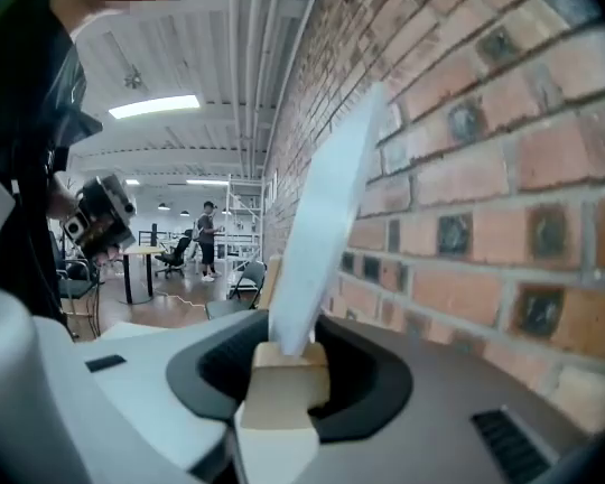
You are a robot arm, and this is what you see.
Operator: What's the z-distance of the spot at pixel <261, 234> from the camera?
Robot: It's 2.724 meters away.
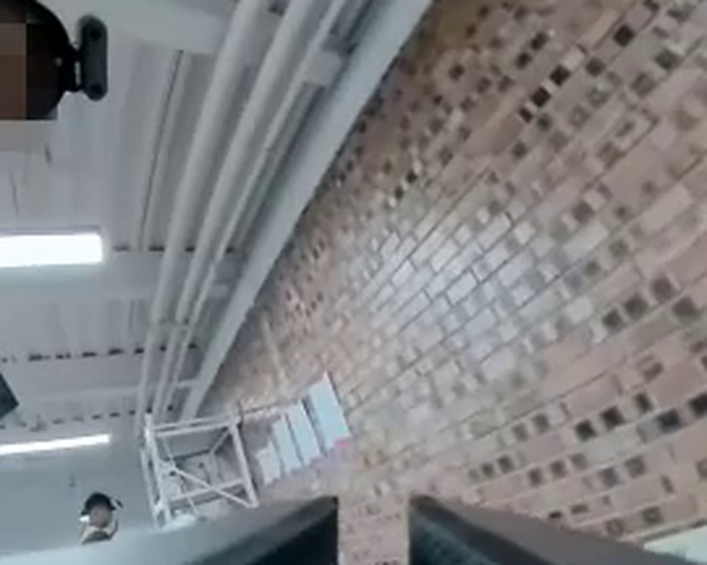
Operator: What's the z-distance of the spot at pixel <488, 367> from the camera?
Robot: It's 1.030 meters away.
